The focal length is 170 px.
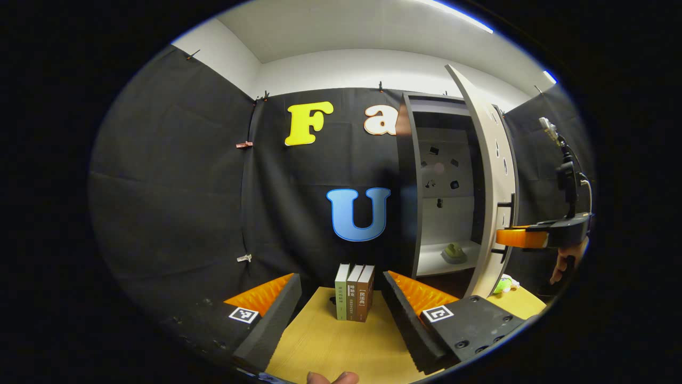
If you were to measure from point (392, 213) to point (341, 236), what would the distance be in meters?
0.290

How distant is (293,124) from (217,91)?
50.1 centimetres

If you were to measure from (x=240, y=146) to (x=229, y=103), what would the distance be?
28.9cm

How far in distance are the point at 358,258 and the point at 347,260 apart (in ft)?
0.196

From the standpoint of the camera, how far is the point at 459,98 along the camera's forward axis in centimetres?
39.5

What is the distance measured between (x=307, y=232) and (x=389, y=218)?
16.81 inches

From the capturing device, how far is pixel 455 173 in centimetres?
66.6

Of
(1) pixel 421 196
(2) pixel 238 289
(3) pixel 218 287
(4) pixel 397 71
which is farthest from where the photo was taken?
(4) pixel 397 71

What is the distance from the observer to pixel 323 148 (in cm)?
85.8

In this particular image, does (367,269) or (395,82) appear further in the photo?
(395,82)

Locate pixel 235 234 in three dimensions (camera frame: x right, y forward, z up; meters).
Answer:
(-0.521, 0.714, -0.228)

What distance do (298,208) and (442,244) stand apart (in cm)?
73.3

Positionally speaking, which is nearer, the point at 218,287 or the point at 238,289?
the point at 218,287

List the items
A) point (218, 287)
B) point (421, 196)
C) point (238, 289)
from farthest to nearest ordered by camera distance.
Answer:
1. point (238, 289)
2. point (218, 287)
3. point (421, 196)

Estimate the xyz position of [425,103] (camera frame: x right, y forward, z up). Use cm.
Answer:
(28.9, 44.4, 34.7)

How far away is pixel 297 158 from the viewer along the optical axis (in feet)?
2.807

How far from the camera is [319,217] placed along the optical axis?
33.27 inches

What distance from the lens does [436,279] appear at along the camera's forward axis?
435mm

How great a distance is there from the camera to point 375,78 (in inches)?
34.14

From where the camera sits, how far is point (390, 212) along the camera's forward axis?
2.728 ft

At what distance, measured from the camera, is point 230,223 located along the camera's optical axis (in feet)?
2.279

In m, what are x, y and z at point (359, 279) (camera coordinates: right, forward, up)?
(0.071, 0.524, -0.340)

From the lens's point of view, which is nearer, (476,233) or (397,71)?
(476,233)
